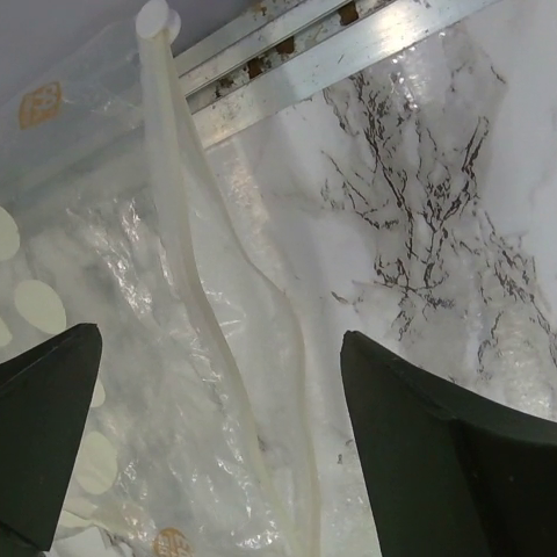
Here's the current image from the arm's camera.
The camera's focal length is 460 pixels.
Query: Euclidean distance, fingertips → the zip-top bag at 13,267?
(a) 20 centimeters
(b) 11 centimeters
Result: b
